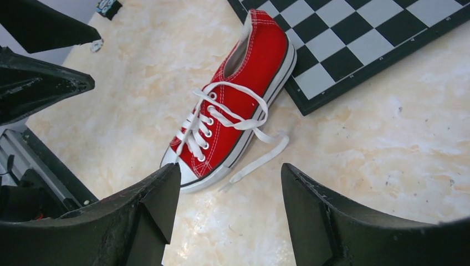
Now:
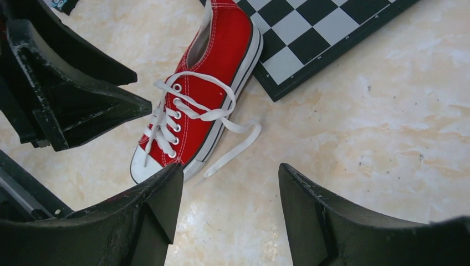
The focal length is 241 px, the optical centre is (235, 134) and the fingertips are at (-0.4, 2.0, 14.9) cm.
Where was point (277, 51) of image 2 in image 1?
[309, 67]
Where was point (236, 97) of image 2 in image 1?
[268, 109]
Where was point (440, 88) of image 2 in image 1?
out of view
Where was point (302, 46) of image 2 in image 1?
[335, 64]
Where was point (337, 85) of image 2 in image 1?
[367, 104]
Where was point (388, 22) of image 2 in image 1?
[424, 46]
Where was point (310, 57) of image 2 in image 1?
[342, 75]
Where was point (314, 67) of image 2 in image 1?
[346, 85]
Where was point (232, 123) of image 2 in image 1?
[263, 134]
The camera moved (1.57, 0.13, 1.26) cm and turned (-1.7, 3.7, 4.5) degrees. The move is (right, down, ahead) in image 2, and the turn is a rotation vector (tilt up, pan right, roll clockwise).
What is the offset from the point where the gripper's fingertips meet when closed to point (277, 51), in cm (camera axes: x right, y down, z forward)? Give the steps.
In image 1: (309, 67)
Lens distortion: small, but the parallax is too slight for a reliable depth
Depth ≈ 28.7 cm
Right of the camera = (x - centre x) * depth / focal length = (277 - 235) * 28.7 / 241 = 5.0 cm
Down from the camera = (y - centre y) * depth / focal length = (51 - 134) * 28.7 / 241 = -9.9 cm
From the fingertips = (right, down, depth) - fingertips = (5.0, -9.9, 28.7) - (-0.4, 2.0, 14.9) = (5.4, -11.9, 13.8) cm
Between the fingers? no
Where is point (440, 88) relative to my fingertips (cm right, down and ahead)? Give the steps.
In image 1: out of view, so can't triangulate
Depth ≈ 23.2 cm
Right of the camera ≈ 20.2 cm
Down from the camera ≈ -4.5 cm
From the fingertips = (right, down, depth) - fingertips = (20.2, -4.5, 23.2) - (-0.4, 2.0, 14.9) = (20.6, -6.5, 8.3) cm
Between the fingers? no
